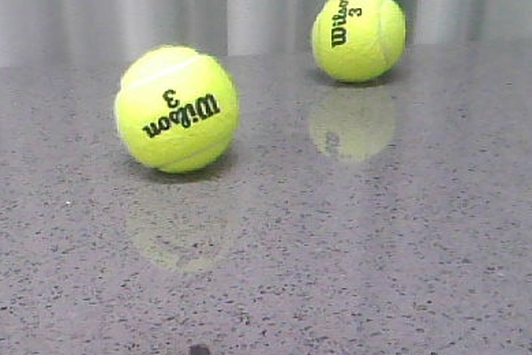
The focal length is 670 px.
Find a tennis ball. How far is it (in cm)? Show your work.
Pixel: (176, 103)
Opposite edges: (176, 47), (176, 172)
Size in pixels = 172 - 47 = 125 px
True size ≈ 6.6 cm
Depth = focal length * true size / size in pixels = 670 * 6.6 / 125 = 35.4 cm
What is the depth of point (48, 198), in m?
0.359
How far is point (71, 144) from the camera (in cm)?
43.5
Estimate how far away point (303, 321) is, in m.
0.245
